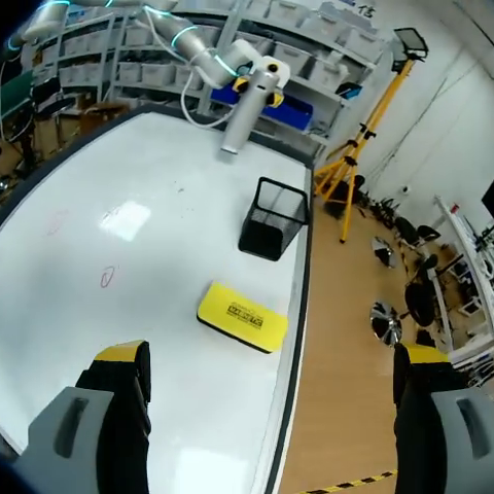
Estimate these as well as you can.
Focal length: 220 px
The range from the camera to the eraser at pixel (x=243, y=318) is 9.9 in.
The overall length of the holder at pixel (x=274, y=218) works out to 4.8 in.
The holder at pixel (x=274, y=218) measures 2.9 in across.
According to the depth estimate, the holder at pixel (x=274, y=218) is 11.2 in from the camera.
